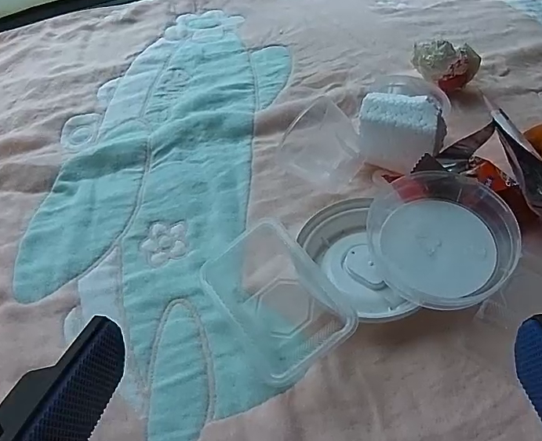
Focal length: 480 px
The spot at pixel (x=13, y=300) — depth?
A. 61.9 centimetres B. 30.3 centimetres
B
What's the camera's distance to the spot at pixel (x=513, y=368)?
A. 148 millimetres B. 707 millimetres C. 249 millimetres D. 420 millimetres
C
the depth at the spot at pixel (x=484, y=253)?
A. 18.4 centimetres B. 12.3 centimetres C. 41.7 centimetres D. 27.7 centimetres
D
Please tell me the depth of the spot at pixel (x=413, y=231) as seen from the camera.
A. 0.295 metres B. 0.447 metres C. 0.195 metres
A
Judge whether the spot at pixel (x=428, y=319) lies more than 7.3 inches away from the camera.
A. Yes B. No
A
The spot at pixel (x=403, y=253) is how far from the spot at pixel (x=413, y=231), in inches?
0.7 inches
